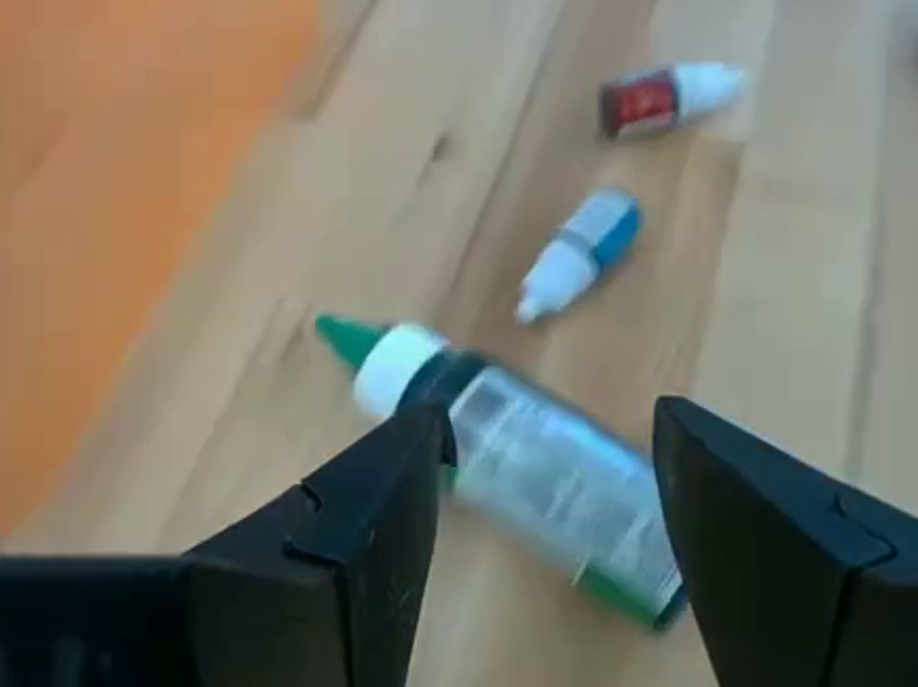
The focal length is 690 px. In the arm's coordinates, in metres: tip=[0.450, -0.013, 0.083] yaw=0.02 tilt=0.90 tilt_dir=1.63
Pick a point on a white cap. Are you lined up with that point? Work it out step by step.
White cap: pixel (411, 345)
Going straight down, the gripper lands at: (548, 517)
Error right in the picture: about -0.033 m
Error up in the picture: about 0.046 m
Picture right, in the arm's axes = (cos(yaw), sin(yaw)) = (cos(0.02), sin(0.02)) = (1.000, 0.020)
Picture up, in the arm's axes = (-sin(yaw), cos(yaw)) = (-0.020, 1.000)
Move = error right * picture right + error up * picture up = -0.033 * (1.000, 0.020) + 0.046 * (-0.020, 1.000) = (-0.034, 0.045) m
New position = tip + move = (0.450, -0.013) + (-0.034, 0.045) = (0.416, 0.032) m
Length of the move = sqrt((-0.034)^2 + 0.045^2) = 0.056 m
Lined up (within 0.02 m)? 0.056 >= 0.02, so no
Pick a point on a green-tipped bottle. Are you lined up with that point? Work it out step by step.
Green-tipped bottle: pixel (534, 444)
Going straight down, the gripper lands at: (548, 517)
Error right in the picture: about -0.003 m
Error up in the picture: about 0.016 m
Picture right, in the arm's axes = (cos(yaw), sin(yaw)) = (cos(0.02), sin(0.02)) = (1.000, 0.020)
Picture up, in the arm's axes = (-sin(yaw), cos(yaw)) = (-0.020, 1.000)
Move = error right * picture right + error up * picture up = -0.003 * (1.000, 0.020) + 0.016 * (-0.020, 1.000) = (-0.003, 0.016) m
New position = tip + move = (0.450, -0.013) + (-0.003, 0.016) = (0.447, 0.003) m
Length of the move = sqrt((-0.003)^2 + 0.016^2) = 0.016 m
Lined up (within 0.02 m)? 0.016 < 0.02, so yes
